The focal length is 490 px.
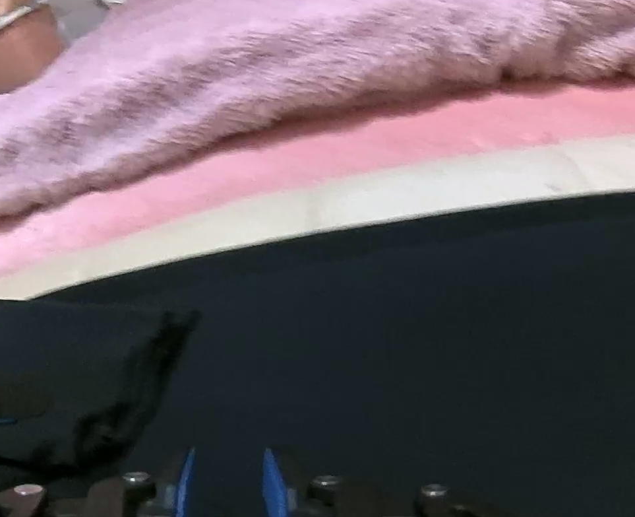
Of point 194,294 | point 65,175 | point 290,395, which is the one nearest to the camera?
point 290,395

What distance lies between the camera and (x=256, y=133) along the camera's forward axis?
430mm

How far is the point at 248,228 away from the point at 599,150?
27.4cm

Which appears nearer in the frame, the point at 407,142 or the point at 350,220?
the point at 350,220

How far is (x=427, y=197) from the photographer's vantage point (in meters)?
0.326

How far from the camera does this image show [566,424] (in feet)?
0.545

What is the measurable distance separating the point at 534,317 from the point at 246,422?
140 millimetres

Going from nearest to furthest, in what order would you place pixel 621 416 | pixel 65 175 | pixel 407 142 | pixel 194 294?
pixel 621 416 < pixel 194 294 < pixel 407 142 < pixel 65 175

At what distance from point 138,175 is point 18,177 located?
140 mm

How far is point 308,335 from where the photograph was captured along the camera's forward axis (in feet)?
0.782

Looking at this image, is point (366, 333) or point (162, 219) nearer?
point (366, 333)

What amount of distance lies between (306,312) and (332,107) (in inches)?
9.02

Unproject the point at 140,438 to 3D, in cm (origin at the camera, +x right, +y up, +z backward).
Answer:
(-8.3, -8.5, -21.3)

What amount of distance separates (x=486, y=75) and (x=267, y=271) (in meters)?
0.280

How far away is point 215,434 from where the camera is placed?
20.4cm

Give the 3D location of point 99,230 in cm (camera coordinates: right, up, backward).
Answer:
(-20.1, 3.1, -43.1)

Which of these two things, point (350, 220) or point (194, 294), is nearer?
point (194, 294)

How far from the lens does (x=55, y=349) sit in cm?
27.7

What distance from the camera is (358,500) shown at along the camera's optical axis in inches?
3.30

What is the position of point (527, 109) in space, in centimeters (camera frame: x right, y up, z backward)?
(18.3, 13.2, -38.5)

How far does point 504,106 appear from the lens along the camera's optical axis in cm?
39.4

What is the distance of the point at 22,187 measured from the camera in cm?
45.1

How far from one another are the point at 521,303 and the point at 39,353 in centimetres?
28.4
